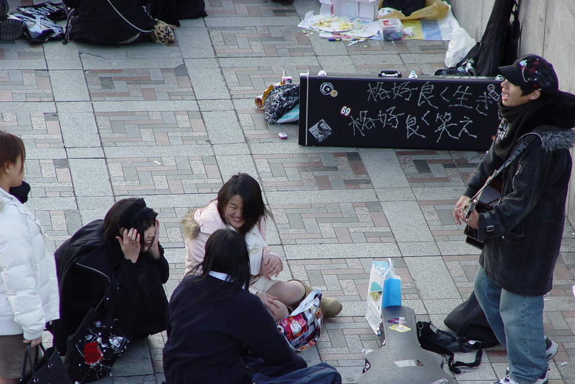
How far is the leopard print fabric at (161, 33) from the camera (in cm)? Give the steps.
Edges: (149, 33), (174, 33)
Real span ≈ 28.6 cm
Span in the image = 174 - 149 = 25 px
Focal length ≈ 1640 px
Depth = focal length · real span / span in the image = 1640 · 28.6 / 25 = 1876.2 cm
